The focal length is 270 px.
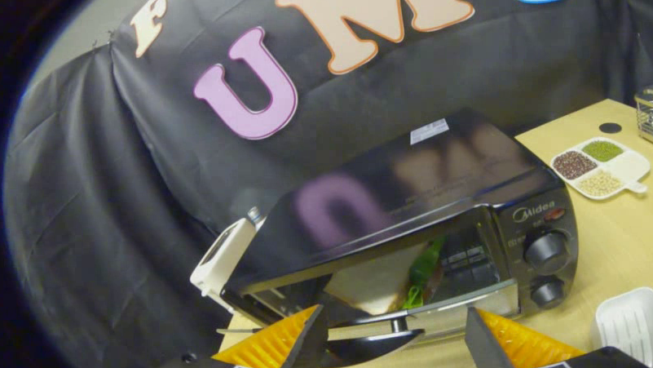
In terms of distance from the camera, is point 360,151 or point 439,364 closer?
point 439,364

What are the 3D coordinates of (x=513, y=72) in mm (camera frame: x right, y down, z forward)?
(385, -304, 438)

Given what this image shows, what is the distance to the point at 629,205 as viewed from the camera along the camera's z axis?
176mm

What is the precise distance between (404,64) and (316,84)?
8.03 inches

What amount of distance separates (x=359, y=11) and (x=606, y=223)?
0.63 m

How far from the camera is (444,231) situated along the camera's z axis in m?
0.14

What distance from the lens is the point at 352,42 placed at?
50.7 centimetres

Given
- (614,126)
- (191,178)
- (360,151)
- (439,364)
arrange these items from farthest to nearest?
(191,178), (360,151), (614,126), (439,364)

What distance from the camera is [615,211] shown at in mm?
190

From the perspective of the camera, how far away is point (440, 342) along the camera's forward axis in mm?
232

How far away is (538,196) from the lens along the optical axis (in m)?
0.11

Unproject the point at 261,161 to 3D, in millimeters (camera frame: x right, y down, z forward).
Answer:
(-190, -73, 755)

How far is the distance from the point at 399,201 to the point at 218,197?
2.604 ft

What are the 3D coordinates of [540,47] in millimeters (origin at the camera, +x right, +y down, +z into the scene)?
(438, -380, 379)

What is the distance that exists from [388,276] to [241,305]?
163mm

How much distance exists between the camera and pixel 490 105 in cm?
49.9

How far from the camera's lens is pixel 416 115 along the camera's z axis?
56.7 cm

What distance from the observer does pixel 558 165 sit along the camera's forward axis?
32.3cm

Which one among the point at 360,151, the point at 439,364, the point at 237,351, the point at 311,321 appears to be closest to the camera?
the point at 237,351

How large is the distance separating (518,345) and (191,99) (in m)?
0.89

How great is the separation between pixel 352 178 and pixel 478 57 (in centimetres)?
45.1

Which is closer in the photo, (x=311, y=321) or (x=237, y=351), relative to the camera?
(x=237, y=351)

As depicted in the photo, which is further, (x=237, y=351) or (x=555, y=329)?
(x=555, y=329)
